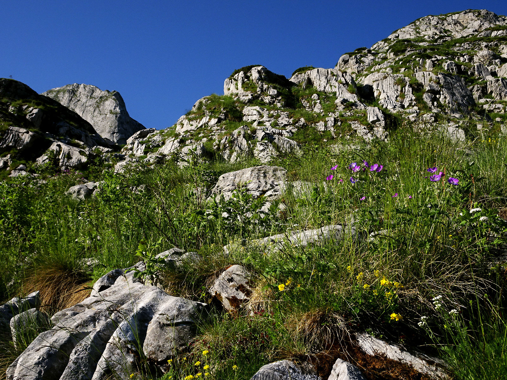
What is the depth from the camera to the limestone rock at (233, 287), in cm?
210.0
